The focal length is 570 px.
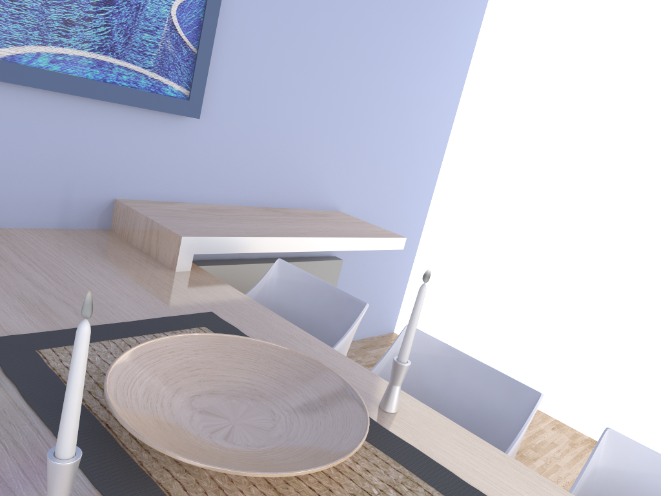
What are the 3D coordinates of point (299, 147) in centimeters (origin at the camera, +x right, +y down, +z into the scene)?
(-15, -48, 275)

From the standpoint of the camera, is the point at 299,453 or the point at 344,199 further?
the point at 344,199

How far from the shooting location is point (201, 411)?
110cm

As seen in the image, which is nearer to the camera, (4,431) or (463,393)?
(4,431)

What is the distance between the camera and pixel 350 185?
10.2ft

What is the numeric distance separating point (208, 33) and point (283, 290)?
992 mm

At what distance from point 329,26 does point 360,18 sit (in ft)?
0.70

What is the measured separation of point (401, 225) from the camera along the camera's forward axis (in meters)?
3.60

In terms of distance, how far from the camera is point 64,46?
179cm

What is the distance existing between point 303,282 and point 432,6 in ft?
6.27

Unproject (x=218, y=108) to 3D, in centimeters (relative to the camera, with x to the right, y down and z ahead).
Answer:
(-46, -57, 235)

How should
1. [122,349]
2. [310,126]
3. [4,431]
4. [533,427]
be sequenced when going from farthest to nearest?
[533,427]
[310,126]
[122,349]
[4,431]

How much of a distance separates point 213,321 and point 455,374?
705 millimetres

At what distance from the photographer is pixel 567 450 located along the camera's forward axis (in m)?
2.90

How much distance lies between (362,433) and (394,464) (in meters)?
0.12

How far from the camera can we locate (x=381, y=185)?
3.32m

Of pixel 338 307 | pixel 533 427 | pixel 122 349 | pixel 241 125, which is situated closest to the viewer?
pixel 122 349

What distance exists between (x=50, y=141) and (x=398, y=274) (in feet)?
7.78

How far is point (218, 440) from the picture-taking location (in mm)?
1025

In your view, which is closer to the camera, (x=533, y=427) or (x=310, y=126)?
(x=310, y=126)

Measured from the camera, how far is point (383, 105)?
10.2ft

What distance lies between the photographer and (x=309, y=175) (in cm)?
286

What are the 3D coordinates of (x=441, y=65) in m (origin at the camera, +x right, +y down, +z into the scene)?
(0.65, -1.07, 3.35)
